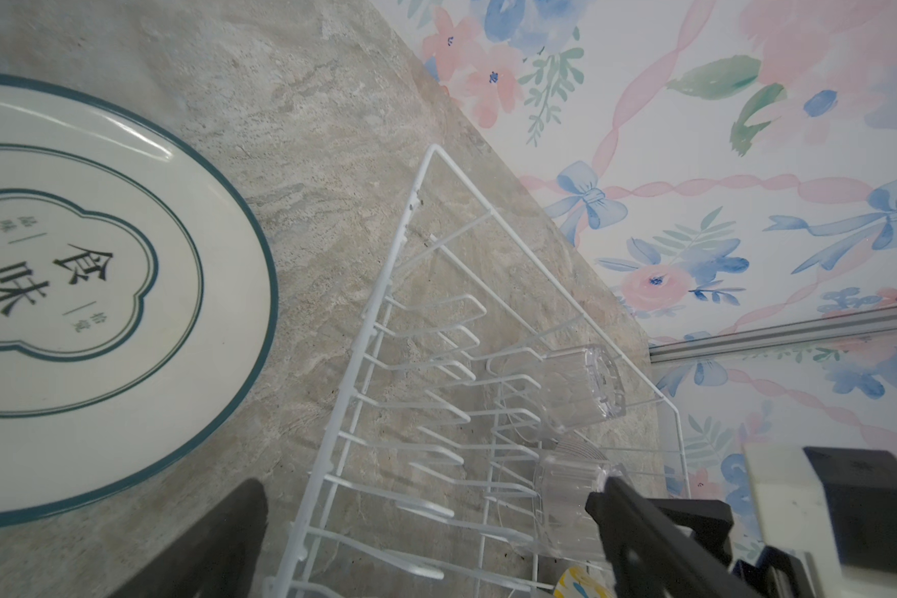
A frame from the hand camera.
Input: Which side of the frame must the dish rack at (453, 315) be shifted toward so it is in line with the gripper?
Output: left
Input: Is the white plate at (115, 281) on the right-hand or left-hand side of the dish rack at (453, 315) in this picture?
Output: left
Input: From where the camera sits, is the dish rack at (453, 315) closer or farther than the white plate at (115, 281)?
Output: farther
